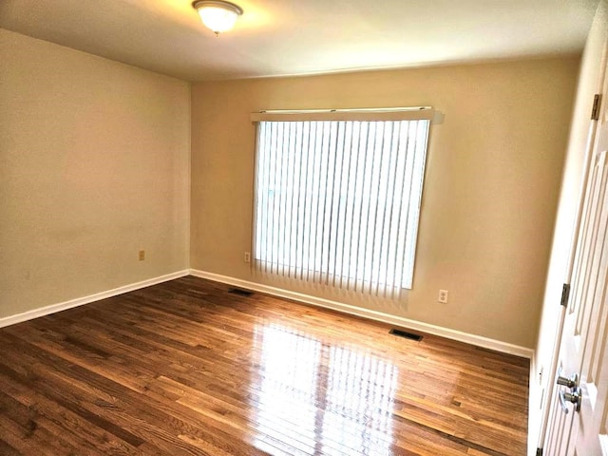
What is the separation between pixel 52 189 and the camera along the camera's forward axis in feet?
10.9

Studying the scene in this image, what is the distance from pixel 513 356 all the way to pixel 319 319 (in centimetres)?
167

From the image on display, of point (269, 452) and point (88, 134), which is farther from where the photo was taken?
point (88, 134)

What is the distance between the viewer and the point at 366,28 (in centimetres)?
248

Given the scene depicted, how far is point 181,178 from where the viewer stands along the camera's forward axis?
4594 mm

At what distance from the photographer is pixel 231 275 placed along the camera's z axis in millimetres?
4562

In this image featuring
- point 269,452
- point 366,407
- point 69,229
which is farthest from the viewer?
point 69,229

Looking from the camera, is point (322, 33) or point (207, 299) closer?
point (322, 33)

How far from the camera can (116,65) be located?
3.68 m

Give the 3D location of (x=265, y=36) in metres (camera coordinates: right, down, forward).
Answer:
(-0.28, -1.38, 2.73)

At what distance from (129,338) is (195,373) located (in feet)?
2.67

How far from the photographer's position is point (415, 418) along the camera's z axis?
2238 millimetres

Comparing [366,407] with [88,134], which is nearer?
[366,407]

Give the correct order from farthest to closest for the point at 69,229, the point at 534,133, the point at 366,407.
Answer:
the point at 69,229
the point at 534,133
the point at 366,407

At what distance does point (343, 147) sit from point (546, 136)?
1.65m

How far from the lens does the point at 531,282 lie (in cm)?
304

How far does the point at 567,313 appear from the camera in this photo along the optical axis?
4.76ft

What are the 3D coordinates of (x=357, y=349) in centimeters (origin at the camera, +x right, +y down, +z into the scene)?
(44, 99, 310)

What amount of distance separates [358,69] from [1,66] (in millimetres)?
2897

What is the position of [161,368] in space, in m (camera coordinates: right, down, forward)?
(-0.99, 0.97, 2.62)

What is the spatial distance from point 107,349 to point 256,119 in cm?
259

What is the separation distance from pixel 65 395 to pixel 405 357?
2348 mm

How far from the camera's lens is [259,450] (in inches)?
75.0
